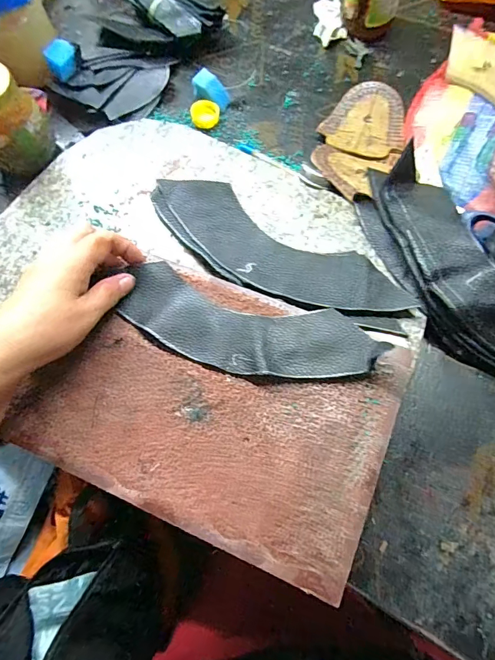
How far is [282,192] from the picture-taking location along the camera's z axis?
1.321ft

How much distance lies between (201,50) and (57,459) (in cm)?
48.6

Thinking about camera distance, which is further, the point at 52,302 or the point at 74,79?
the point at 74,79

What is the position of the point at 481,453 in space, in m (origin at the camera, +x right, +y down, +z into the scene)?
(0.182, 0.096, 0.322)

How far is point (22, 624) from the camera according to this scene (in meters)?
0.421

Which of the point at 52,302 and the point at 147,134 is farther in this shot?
the point at 147,134

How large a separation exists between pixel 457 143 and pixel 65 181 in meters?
0.391

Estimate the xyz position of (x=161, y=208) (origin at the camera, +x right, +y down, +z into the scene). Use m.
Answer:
(-0.081, -0.114, 0.389)

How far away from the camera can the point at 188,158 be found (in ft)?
1.396

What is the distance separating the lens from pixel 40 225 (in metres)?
0.402

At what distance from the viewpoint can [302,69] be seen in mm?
491

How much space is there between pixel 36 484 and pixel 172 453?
0.328m

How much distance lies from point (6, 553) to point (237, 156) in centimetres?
56.2

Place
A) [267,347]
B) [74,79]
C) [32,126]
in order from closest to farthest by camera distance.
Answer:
[267,347]
[32,126]
[74,79]

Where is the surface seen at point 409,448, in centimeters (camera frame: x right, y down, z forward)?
(12.7, 9.3, 32.5)

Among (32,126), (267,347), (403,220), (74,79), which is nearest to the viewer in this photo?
(267,347)

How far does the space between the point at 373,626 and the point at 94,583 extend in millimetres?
286

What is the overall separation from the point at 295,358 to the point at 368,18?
1.411 ft

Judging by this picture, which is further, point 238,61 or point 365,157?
point 238,61

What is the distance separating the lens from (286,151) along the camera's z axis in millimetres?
446

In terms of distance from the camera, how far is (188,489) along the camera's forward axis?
286mm

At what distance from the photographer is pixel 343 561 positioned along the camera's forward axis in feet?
0.869

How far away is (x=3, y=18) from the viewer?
0.446m
